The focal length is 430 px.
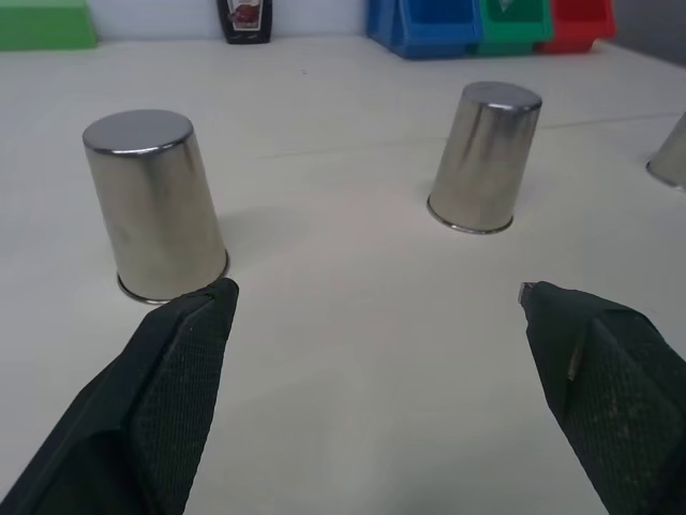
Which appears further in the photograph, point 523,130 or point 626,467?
point 523,130

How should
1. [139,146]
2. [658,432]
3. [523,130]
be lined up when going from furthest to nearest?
[523,130] → [139,146] → [658,432]

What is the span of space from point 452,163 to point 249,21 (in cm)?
48.8

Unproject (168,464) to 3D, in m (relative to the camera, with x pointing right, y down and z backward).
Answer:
(-0.027, 0.032, -0.065)

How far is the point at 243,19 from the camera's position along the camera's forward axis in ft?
1.98

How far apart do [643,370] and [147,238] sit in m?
0.21

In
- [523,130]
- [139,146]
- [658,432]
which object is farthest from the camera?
[523,130]

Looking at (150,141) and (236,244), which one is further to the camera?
(236,244)

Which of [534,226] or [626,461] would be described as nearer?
[626,461]

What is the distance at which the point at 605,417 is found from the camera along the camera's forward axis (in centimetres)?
7.0

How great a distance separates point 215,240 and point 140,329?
0.547ft

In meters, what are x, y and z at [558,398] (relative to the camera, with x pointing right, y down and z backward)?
(0.043, 0.028, -0.084)

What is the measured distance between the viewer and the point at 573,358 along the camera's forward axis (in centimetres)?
7.8

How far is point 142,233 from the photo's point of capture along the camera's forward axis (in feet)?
0.68

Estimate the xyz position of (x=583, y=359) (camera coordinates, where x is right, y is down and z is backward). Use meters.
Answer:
(0.042, 0.018, -0.075)

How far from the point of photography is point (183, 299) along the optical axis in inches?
3.39

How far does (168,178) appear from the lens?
19.5 cm

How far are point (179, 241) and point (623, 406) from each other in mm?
200

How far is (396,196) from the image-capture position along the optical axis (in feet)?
1.03

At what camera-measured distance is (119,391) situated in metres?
0.06

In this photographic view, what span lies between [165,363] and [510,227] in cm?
26.8

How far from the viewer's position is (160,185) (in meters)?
0.19

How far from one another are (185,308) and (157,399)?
0.02 meters
